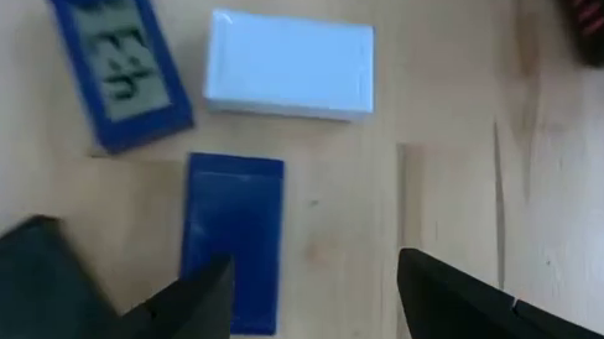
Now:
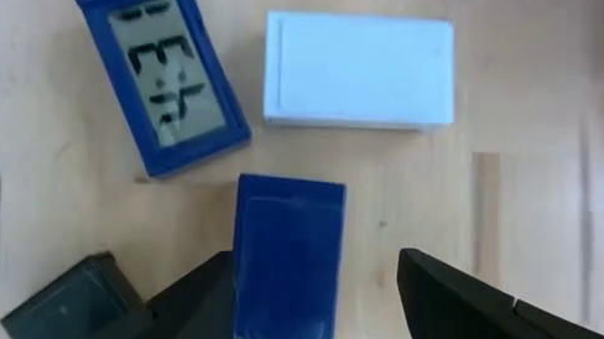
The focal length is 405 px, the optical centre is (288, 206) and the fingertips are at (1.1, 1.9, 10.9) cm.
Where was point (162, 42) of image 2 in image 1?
[119, 32]
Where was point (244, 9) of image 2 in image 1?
[194, 12]
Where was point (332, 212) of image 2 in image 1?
[273, 185]
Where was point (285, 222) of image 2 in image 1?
[231, 194]
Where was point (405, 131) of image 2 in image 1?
[336, 121]
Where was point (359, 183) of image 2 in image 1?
[293, 165]
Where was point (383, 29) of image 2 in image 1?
[312, 28]
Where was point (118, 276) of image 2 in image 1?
[67, 238]
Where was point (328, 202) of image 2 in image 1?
[270, 177]
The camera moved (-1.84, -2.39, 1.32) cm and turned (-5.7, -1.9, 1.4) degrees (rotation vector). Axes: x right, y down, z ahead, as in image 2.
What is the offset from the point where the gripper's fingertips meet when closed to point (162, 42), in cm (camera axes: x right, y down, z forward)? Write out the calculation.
In image 1: (119, 32)
Lens distortion: small
Corrected for the turn = (119, 32) rotated by (5.7, 1.9, -1.4) degrees = (122, -11)
Shift in y = -11 - 42 = -53 px
Pixels from centre = -11 - 206 = -217 px
Depth = (focal length * move down - pixels from centre * move ahead) / shift = (405 * (-2.39) - (-217) * 1.32) / (-53) = (-967.95 - (-286.44)) / (-53) = -681.51 / (-53) = 12.9 cm
Right of the camera = (x - centre x) * depth / focal length = (162 - 288) * 12.9 / 405 = -4.0 cm
Down from the camera = (y - centre y) * depth / focal length = (42 - 206) * 12.9 / 405 = -5.2 cm
From the fingertips = (right, down, depth) - fingertips = (-4.0, -5.2, 12.9) - (1.1, 1.9, 10.9) = (-5.1, -7.1, 2.0) cm
Between the fingers? no
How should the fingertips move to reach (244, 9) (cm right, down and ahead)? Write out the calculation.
In image 1: (194, 12)
Lens distortion: small
Corrected for the turn = (194, 12) rotated by (5.7, 1.9, -1.4) degrees = (198, -36)
Shift in x = 198 - 244 = -46 px
Pixels from centre = 198 - 288 = -90 px
Depth = (focal length * move right - pixels from centre * move ahead) / shift = (405 * (-1.84) - (-90) * 1.32) / (-46) = (-745.2 - (-118.8)) / (-46) = -626.4 / (-46) = 13.6 cm
Right of the camera = (x - centre x) * depth / focal length = (244 - 288) * 13.6 / 405 = -1.5 cm
Down from the camera = (y - centre y) * depth / focal length = (9 - 206) * 13.6 / 405 = -6.6 cm
From the fingertips = (right, down, depth) - fingertips = (-1.5, -6.6, 13.6) - (1.1, 1.9, 10.9) = (-2.6, -8.5, 2.7) cm
Between the fingers? no
